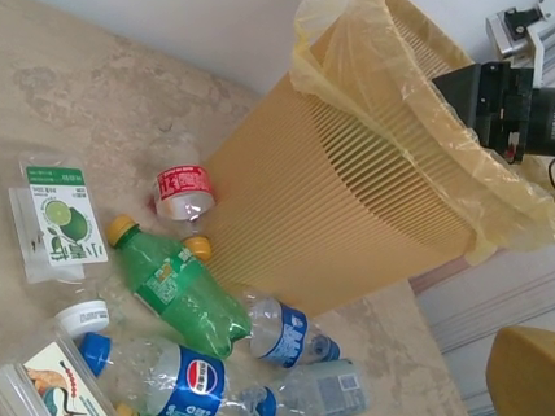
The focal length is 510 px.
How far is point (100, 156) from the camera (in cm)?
54.1
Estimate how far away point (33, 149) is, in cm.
48.6
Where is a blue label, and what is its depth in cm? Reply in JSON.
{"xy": [193, 404], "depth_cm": 38.7}
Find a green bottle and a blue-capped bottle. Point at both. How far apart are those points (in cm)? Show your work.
Green bottle: pixel (164, 275), depth ≈ 44.5 cm
Blue-capped bottle: pixel (167, 380), depth ≈ 38.3 cm
Offset across the image ≈ 6.8 cm
Depth offset = 44.5 - 38.3 = 6.2 cm
Total distance = sqrt(offset across the image^2 + depth offset^2) = sqrt(6.8^2 + 6.2^2) = 9.2 cm
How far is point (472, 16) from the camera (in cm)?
85.1
